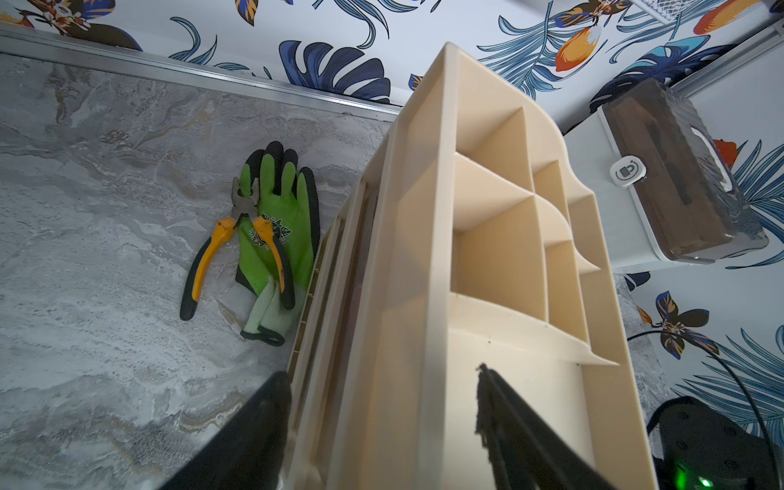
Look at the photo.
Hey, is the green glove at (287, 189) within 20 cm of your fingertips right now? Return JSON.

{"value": false}

